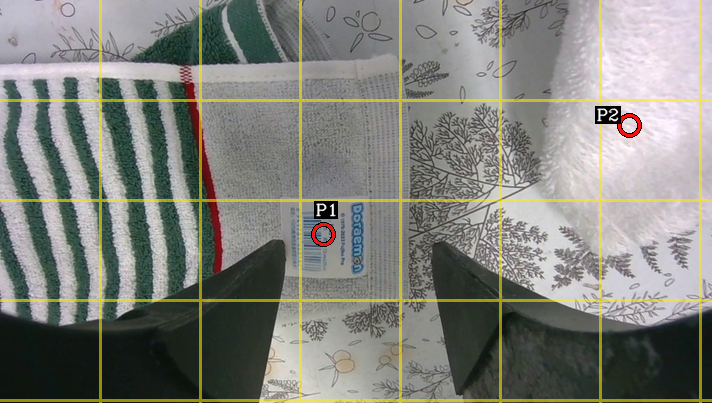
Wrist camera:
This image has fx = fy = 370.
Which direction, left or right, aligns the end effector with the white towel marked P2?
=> Confirmed: right.
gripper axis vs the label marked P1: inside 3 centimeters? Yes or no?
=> yes
